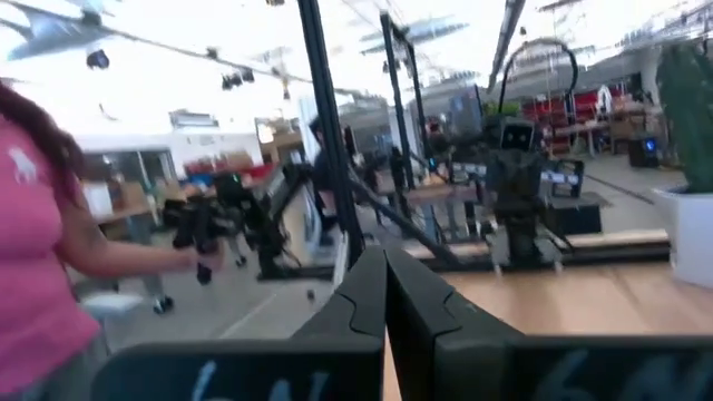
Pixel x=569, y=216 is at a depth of 2.2 m.
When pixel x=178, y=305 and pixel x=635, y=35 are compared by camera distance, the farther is pixel x=635, y=35.
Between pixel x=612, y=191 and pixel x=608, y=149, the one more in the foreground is pixel x=612, y=191.
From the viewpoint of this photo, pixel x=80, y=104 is 4.1 m away.
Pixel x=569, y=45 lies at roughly 4.6 m from the camera.
